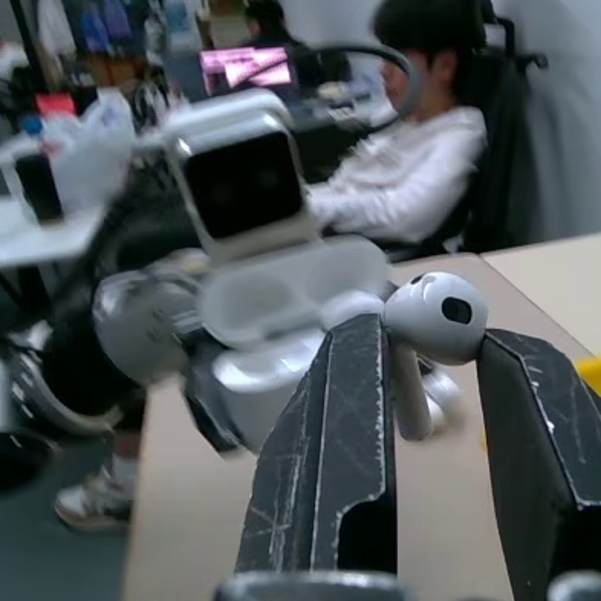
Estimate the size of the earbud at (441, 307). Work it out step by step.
True span ~ 1.4 cm
Opposite edges: (419, 353), (457, 277)
Span in the image = sqrt((457 - 419)**2 + (353 - 277)**2) = 85 px
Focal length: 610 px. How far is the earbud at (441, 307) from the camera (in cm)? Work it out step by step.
Depth = focal length * true span / span in the image = 610 * 1.4 / 85 = 10.0 cm
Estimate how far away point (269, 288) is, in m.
0.19
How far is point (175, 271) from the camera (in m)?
0.29
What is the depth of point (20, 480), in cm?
32.4
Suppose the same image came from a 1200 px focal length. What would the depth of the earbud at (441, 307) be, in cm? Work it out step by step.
Depth = focal length * true span / span in the image = 1200 * 1.4 / 85 = 19.8 cm
